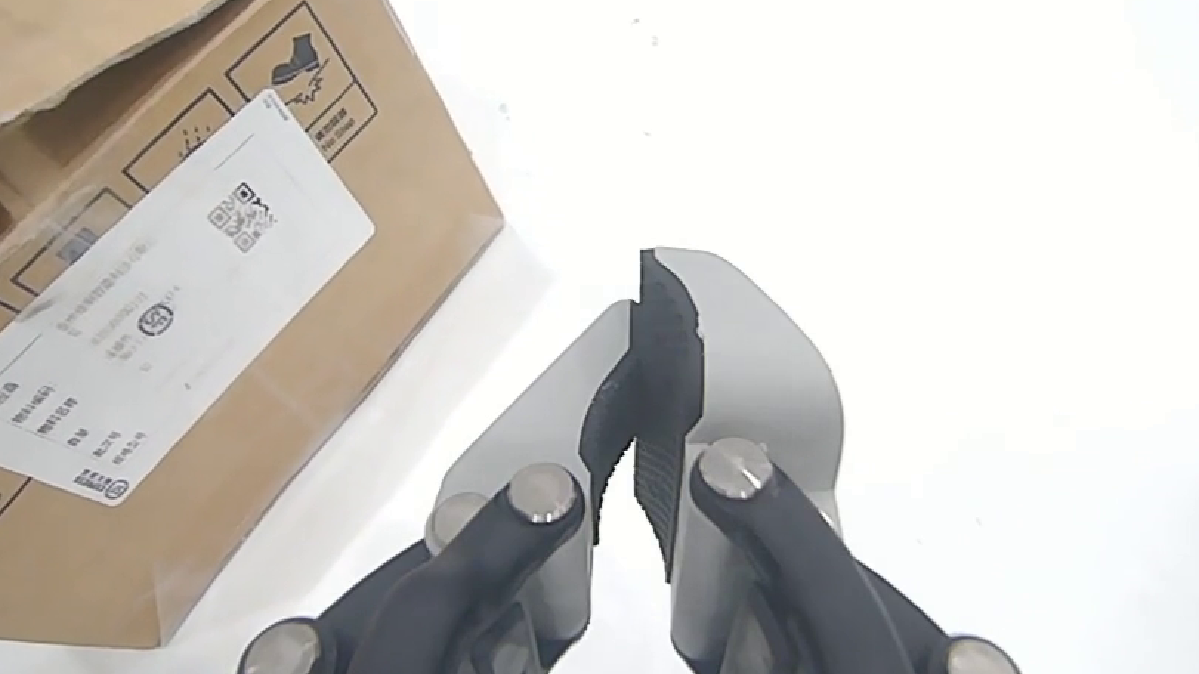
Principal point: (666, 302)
Estimate the camera-relative 3D coordinates of the white label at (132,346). Units: cm. Axes: x right, y forward, z up.
Answer: (-16.0, 22.0, -1.0)
